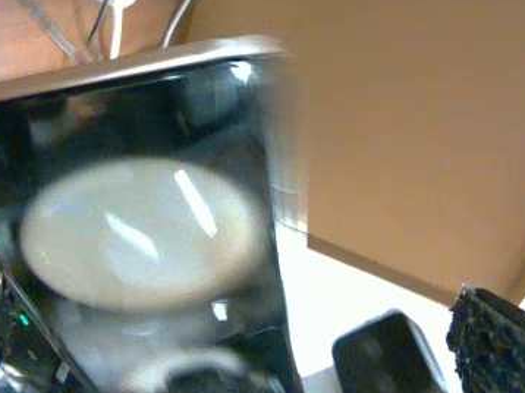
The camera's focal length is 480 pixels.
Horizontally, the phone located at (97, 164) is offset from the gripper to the left.
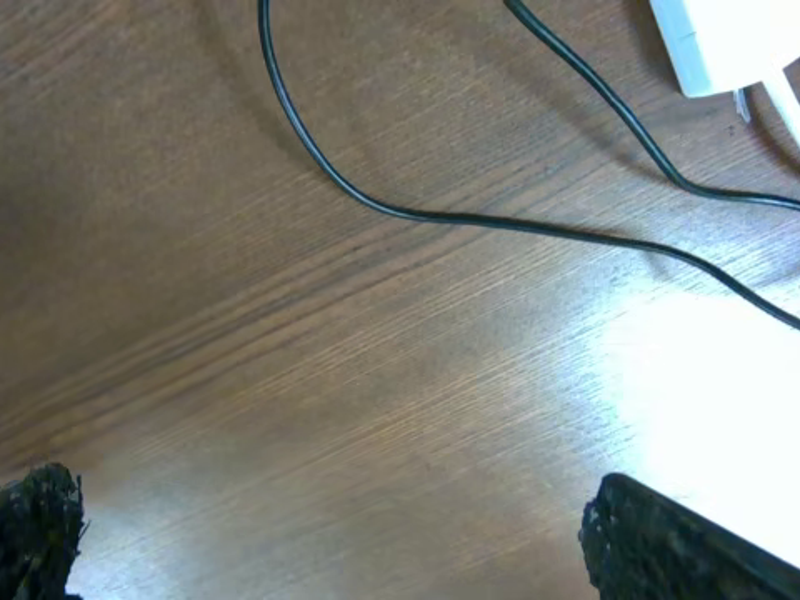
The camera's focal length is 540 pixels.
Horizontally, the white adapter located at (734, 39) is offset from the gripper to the right.
